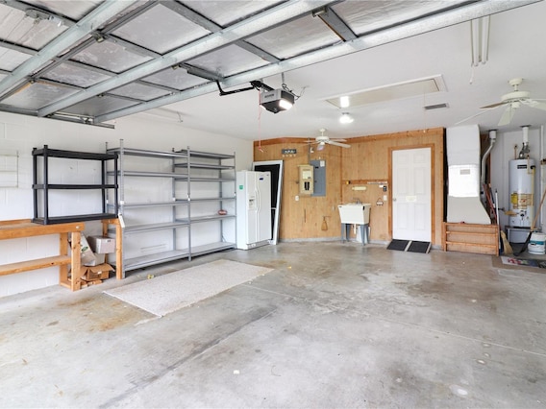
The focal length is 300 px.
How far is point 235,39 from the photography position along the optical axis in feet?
6.32

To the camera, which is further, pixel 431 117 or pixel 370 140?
pixel 370 140

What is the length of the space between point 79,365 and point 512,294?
4682 mm

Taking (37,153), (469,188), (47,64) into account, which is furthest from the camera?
(469,188)

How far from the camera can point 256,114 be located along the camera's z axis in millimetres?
4991

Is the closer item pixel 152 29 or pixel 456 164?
pixel 152 29

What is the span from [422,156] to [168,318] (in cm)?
603

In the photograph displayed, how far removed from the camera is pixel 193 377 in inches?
84.4

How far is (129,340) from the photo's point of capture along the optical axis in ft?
8.81

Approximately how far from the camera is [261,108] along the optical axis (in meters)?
4.62

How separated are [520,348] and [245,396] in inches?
89.8

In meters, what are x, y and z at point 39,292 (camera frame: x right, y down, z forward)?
(-3.05, 1.15, 3.93)

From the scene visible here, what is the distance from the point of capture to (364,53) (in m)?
2.76

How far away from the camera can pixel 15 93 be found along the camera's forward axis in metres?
3.21

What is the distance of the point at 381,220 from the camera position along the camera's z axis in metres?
7.17

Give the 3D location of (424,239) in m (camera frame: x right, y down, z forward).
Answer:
(3.39, 0.78, 6.63)

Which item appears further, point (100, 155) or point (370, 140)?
point (370, 140)

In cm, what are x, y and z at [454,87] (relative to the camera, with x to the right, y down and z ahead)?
(228, -147, 373)

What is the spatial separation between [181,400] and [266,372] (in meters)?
0.61

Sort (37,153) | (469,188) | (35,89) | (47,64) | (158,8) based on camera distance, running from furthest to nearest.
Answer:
1. (469,188)
2. (37,153)
3. (35,89)
4. (47,64)
5. (158,8)

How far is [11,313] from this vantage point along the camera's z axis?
3.28 m

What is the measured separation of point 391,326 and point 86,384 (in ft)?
8.45

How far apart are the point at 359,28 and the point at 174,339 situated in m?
2.87
